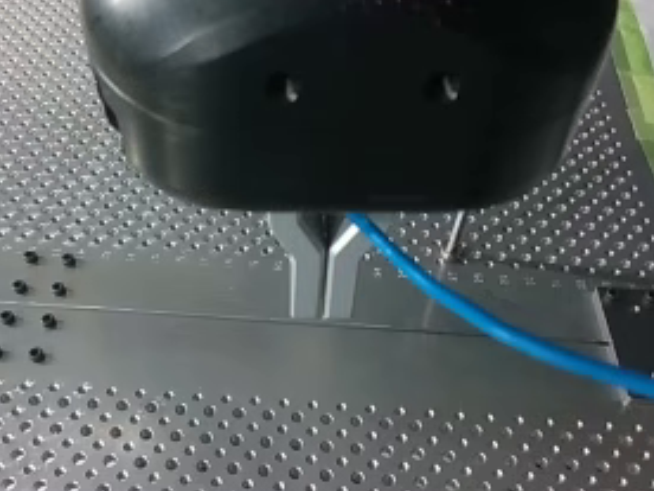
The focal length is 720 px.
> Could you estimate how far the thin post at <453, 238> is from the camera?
Somewhere near 58.4 cm.
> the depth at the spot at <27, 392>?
It's about 48.0 cm away.
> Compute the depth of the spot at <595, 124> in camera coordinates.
It's roughly 72.9 cm from the lens.
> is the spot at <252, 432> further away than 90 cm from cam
No.
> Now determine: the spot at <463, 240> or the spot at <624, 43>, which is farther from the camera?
The spot at <624, 43> is the more distant one.
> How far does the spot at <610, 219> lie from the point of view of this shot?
Its depth is about 64.1 cm.
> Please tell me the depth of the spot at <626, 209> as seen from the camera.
About 65.1 cm from the camera.
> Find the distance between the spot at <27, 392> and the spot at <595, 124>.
Somewhere around 57.1 cm.
